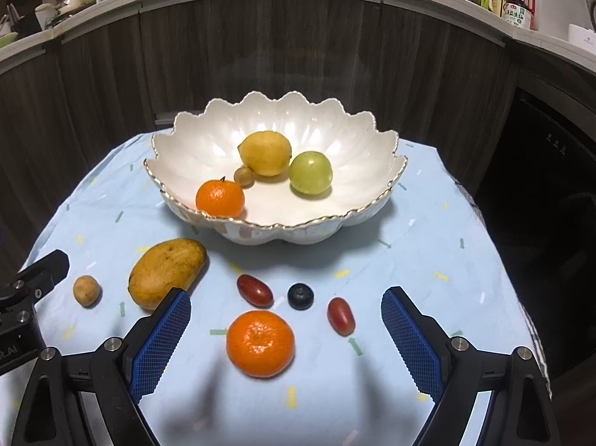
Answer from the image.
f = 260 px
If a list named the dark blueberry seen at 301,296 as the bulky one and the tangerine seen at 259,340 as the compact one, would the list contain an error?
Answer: Yes.
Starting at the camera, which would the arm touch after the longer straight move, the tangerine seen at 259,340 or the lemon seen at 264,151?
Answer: The lemon.
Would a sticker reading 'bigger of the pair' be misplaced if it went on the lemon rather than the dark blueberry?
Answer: No.
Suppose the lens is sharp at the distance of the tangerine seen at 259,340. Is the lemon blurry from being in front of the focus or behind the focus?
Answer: Behind the focus.
